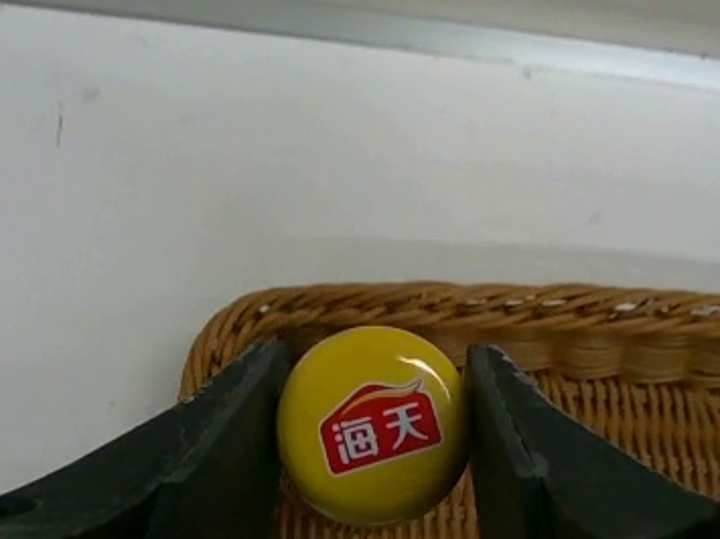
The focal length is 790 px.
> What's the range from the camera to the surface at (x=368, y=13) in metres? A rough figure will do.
0.41 metres
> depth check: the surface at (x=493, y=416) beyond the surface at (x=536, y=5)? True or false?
False
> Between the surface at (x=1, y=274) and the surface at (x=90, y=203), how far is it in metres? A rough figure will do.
0.05 metres
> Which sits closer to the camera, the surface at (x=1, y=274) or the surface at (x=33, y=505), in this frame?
The surface at (x=33, y=505)
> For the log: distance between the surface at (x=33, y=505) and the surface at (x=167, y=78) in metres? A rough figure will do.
0.34 metres
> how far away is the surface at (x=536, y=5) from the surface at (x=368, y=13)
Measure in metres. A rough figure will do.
0.09 metres
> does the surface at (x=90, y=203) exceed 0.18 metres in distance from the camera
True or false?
True
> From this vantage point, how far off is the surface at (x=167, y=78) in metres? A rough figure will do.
0.39 metres
